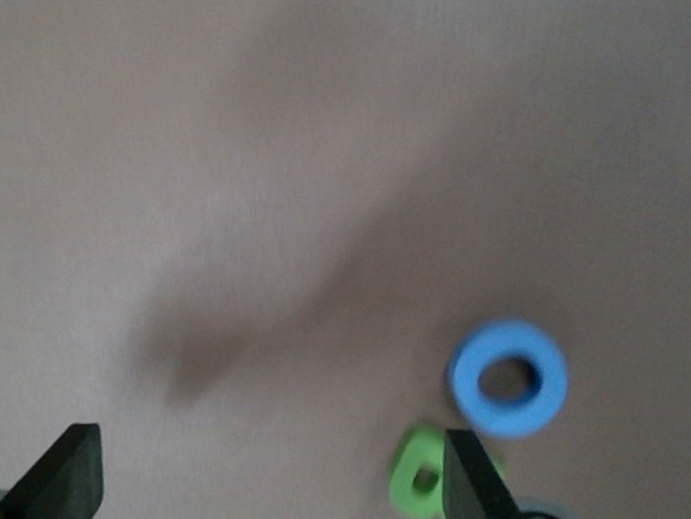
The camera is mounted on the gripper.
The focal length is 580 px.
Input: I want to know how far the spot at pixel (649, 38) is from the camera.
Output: about 171 millimetres
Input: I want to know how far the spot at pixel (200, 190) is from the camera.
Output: about 174 millimetres
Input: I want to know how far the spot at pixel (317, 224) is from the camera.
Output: about 176 millimetres
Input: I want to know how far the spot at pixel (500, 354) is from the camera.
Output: about 173 millimetres
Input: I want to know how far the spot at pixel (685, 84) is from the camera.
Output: about 173 millimetres
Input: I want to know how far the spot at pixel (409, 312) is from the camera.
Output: about 179 millimetres
